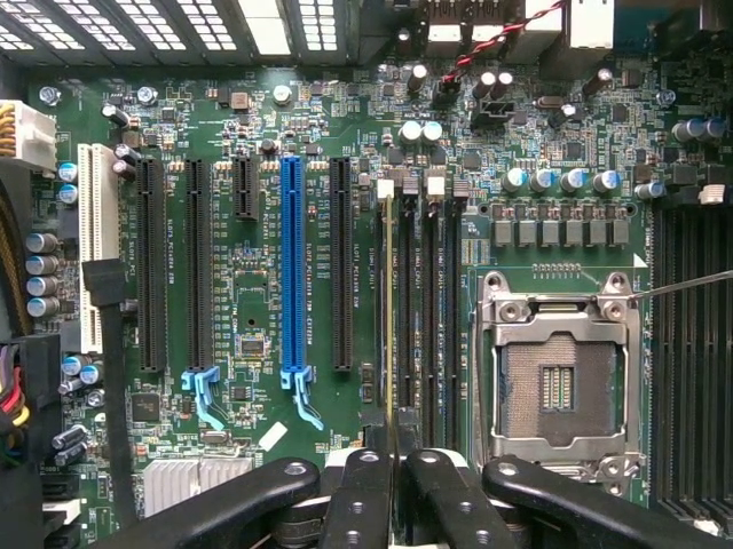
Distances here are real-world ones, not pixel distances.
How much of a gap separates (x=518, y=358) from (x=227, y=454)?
136 millimetres

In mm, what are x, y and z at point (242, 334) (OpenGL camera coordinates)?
(-54, -24, -199)

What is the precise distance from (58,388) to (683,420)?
0.898 feet

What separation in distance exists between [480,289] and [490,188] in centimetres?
4.6

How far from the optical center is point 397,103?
19.9cm

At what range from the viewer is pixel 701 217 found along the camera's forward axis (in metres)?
0.200

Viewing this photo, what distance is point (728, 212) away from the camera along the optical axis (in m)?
0.200

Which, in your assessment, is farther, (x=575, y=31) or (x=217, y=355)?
(x=217, y=355)

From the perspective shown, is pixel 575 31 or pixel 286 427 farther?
pixel 286 427

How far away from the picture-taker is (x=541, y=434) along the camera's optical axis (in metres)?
0.200

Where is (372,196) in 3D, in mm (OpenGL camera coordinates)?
(3, 37, -199)

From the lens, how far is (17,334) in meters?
0.194

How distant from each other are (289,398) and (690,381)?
0.595 feet

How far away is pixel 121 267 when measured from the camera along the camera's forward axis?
0.604 feet

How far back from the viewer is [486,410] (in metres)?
0.199

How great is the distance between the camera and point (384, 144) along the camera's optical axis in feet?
0.651

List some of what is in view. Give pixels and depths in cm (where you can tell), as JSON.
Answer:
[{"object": "ram", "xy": [391, 332]}, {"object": "empty processor socket", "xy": [564, 388], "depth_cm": 20.1}]
